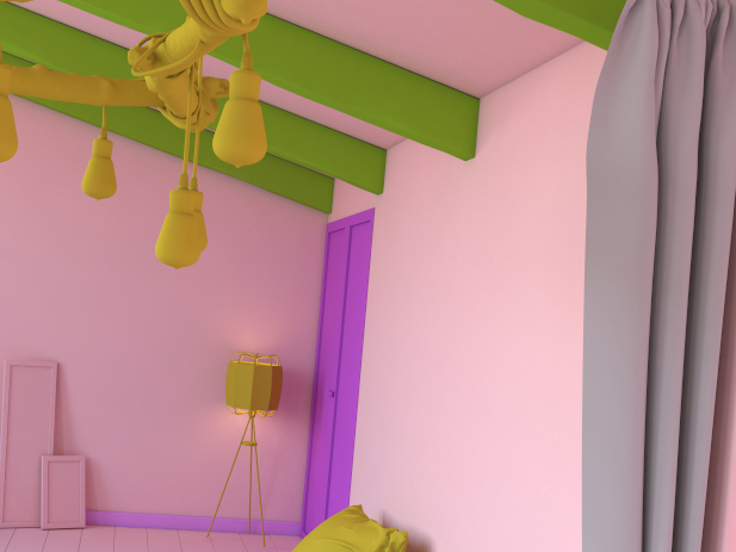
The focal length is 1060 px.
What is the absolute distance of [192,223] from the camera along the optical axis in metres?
2.33

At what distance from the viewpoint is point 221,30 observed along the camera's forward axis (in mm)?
1871

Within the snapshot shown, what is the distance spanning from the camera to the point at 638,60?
283cm

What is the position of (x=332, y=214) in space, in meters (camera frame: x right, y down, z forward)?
(-0.29, -0.50, 8.54)

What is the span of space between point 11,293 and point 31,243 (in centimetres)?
43

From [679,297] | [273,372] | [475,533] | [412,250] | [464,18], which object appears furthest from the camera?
[273,372]

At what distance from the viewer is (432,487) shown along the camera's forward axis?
207 inches

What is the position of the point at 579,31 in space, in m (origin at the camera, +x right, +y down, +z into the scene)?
(0.61, -0.71, 3.16)

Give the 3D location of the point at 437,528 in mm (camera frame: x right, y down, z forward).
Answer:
(332, 1222, 5119)

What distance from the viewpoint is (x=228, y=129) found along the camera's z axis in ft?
6.32

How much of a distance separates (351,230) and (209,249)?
4.42 ft

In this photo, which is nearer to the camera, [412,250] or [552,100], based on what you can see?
[552,100]

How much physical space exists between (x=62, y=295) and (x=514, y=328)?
487 centimetres

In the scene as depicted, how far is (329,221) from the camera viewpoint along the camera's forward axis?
28.3 ft

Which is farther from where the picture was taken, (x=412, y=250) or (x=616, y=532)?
(x=412, y=250)

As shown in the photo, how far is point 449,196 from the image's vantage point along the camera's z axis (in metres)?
5.45

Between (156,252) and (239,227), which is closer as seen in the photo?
(156,252)

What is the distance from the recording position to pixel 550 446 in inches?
154

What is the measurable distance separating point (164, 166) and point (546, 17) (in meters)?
5.69

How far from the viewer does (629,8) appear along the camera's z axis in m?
2.83

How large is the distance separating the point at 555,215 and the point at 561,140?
286 millimetres

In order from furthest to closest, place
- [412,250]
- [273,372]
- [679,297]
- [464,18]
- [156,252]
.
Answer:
[273,372], [412,250], [464,18], [679,297], [156,252]

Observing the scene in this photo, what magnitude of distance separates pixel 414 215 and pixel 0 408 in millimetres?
3984
